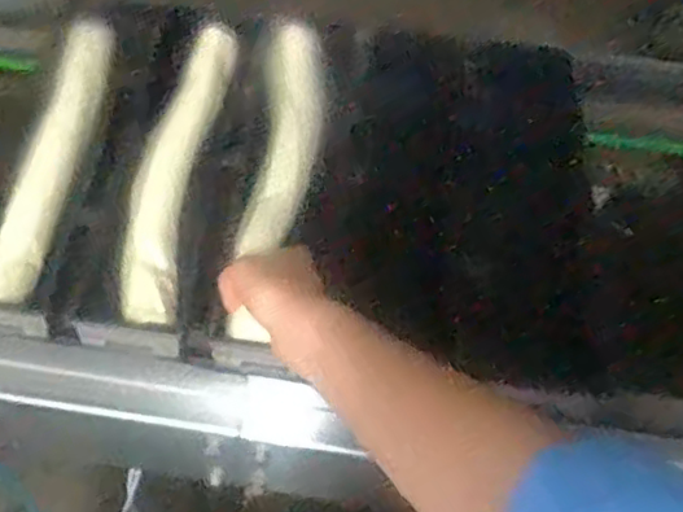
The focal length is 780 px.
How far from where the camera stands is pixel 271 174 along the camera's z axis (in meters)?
0.687

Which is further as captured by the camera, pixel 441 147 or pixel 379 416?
pixel 441 147

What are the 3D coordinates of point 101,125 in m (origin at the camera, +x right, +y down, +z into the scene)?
(-0.231, -0.126, 0.721)

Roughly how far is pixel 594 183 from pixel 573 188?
0.023 meters

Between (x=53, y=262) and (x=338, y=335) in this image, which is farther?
(x=53, y=262)

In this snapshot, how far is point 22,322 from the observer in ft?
1.984

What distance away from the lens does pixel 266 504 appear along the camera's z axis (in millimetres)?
714

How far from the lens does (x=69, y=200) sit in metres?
0.671

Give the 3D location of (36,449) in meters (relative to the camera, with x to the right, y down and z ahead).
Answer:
(-0.510, 0.324, 1.258)

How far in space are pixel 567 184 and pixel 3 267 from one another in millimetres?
453

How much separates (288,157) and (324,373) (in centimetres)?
25.0

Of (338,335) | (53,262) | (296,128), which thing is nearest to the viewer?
(338,335)

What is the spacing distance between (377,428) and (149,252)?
0.883 ft

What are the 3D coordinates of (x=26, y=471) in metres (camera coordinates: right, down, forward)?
(-0.528, 0.361, 1.258)

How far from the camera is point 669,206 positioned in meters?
0.545

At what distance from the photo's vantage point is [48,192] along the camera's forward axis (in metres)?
0.662

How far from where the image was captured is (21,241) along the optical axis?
630 millimetres

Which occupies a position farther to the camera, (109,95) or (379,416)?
(109,95)

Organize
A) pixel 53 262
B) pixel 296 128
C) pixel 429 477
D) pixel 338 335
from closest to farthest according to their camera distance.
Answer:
pixel 429 477 → pixel 338 335 → pixel 53 262 → pixel 296 128

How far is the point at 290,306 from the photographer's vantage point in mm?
538

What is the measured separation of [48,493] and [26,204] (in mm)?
779

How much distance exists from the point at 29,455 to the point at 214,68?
0.828 metres

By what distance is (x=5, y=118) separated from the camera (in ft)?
2.921
